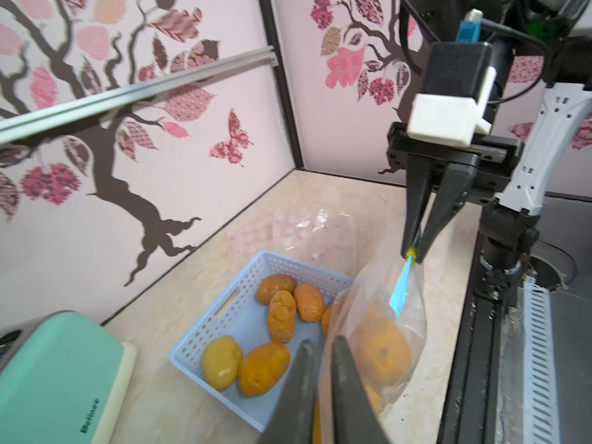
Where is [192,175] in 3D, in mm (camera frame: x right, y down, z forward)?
(-315, -137, 802)

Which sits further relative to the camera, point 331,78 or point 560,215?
point 331,78

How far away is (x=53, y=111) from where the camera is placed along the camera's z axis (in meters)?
0.510

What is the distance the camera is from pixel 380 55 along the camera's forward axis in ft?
2.306

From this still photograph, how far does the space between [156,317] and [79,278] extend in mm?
191

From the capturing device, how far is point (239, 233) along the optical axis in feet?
2.536

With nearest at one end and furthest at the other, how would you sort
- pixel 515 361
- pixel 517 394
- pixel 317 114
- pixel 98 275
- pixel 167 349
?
1. pixel 517 394
2. pixel 515 361
3. pixel 167 349
4. pixel 98 275
5. pixel 317 114

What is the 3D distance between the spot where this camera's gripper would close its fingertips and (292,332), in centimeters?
41.0

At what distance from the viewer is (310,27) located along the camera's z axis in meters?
0.795

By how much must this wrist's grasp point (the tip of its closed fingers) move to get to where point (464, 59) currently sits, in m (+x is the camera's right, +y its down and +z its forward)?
(0.076, -0.125, 0.019)

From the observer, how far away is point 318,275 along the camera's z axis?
51.8 centimetres

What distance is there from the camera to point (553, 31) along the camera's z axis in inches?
7.12

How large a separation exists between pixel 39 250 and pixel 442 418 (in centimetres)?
79.7

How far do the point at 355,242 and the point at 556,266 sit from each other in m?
0.424

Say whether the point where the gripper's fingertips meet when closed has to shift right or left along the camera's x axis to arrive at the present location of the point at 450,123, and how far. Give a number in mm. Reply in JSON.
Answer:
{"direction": "right", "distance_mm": 72}

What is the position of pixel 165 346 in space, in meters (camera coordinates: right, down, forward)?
(-0.269, 0.243, 0.558)

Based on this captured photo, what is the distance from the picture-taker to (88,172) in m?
0.602

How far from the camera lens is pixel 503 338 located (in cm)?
39.8

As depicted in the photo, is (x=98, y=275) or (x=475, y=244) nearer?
(x=475, y=244)

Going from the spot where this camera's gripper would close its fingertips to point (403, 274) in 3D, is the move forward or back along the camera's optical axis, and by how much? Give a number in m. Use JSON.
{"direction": "forward", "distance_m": 0.087}

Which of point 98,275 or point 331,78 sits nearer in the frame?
point 98,275

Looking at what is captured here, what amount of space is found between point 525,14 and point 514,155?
0.120 metres

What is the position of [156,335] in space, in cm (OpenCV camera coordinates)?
(-30.1, 23.0, 58.5)

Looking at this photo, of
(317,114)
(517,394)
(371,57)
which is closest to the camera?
(517,394)

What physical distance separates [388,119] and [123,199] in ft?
2.616

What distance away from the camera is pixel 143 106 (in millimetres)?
655

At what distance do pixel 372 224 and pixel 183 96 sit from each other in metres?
0.640
